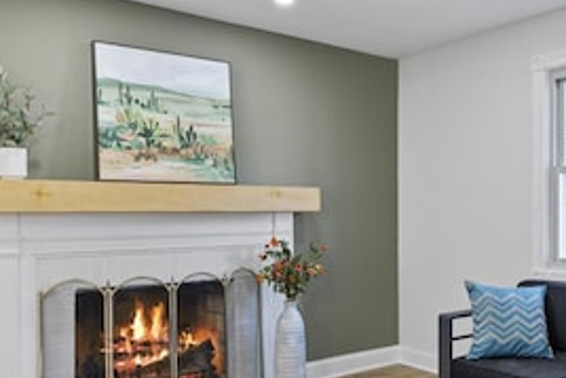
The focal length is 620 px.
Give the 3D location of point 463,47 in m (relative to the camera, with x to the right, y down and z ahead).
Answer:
(1.39, -1.08, 4.64)

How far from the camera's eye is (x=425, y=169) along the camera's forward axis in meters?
4.96

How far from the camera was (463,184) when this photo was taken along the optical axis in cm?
458

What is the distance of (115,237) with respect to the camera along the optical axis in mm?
3989

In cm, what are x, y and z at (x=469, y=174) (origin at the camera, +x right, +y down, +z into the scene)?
(142, -11, 453)

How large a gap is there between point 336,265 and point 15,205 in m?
2.28

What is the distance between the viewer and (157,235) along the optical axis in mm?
4110

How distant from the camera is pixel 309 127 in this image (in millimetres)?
4851

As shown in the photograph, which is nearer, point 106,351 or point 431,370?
point 106,351

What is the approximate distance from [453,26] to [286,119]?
1.39 metres

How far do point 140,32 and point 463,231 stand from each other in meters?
2.60

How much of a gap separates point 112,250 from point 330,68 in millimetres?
2154

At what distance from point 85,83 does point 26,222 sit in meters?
0.90

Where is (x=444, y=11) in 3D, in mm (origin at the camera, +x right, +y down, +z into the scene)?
(1080, -1170, 4045)

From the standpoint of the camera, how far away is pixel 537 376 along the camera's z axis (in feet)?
9.62

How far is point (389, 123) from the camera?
17.2 ft

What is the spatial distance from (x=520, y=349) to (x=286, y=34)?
2830 mm

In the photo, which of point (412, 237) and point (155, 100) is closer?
point (155, 100)

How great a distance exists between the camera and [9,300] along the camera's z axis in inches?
145

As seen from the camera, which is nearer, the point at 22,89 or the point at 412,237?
the point at 22,89

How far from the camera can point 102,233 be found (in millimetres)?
3953
